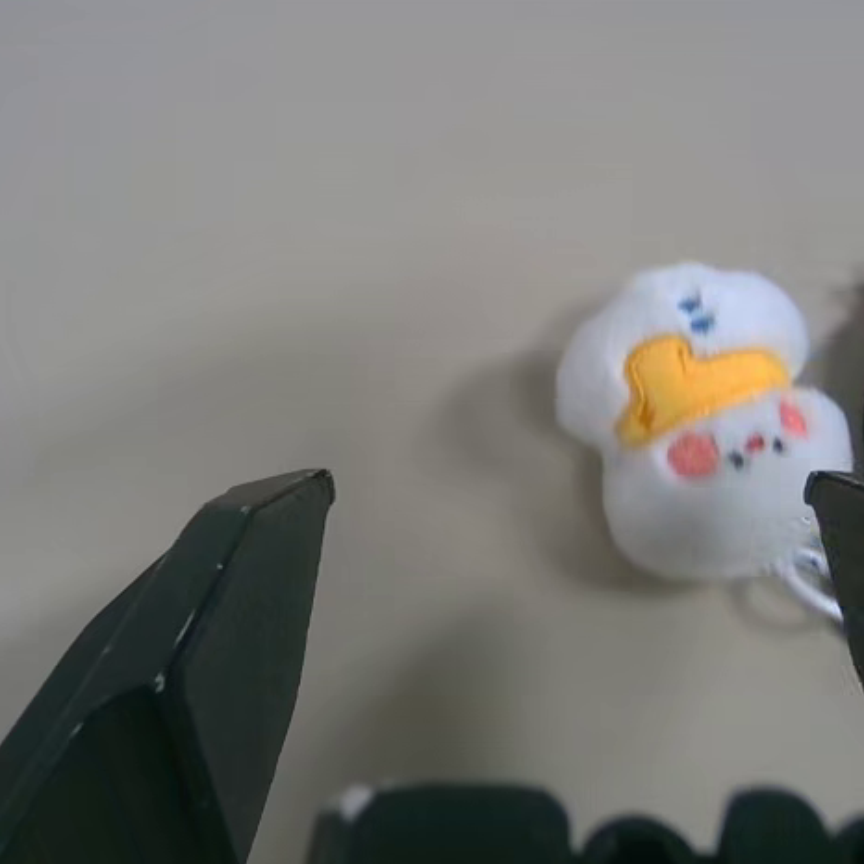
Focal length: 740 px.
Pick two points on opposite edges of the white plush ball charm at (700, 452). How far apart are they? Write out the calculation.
Actual span ~ 6.5 cm
Endpoints: (687, 579), (719, 269)
Apparent span = sqrt((719 - 687)**2 + (579 - 269)**2) = 312 px
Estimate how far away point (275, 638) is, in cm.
7.7
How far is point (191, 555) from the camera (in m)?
0.070
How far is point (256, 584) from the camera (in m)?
0.073
